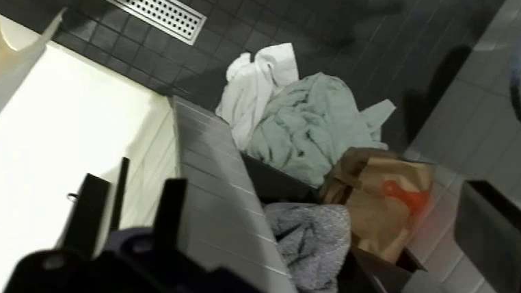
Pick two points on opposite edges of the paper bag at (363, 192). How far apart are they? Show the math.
True size ≈ 21.9 cm
Opposite edges: (326, 175), (417, 217)
Size in the image = sqrt((417 - 326)^2 + (217 - 175)^2) = 100 px
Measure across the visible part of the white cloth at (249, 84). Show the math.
True size ≈ 12.0 cm
Opposite edges: (228, 68), (269, 99)
Size in the image = sqrt((269 - 228)^2 + (99 - 68)^2) = 51 px
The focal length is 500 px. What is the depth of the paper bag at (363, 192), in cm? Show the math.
Distance = focal length * true size / size in the image = 500 * 21.9 / 100 = 109.5 cm
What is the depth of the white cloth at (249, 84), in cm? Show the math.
Distance = focal length * true size / size in the image = 500 * 12.0 / 51 = 117.6 cm
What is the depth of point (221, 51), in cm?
116.1
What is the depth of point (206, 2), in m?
1.121
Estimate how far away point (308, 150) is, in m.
1.147
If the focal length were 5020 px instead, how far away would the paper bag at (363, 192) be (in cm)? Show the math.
Distance = focal length * true size / size in the image = 5020 * 21.9 / 100 = 1099.4 cm
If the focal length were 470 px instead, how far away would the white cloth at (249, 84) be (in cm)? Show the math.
Distance = focal length * true size / size in the image = 470 * 12.0 / 51 = 110.6 cm
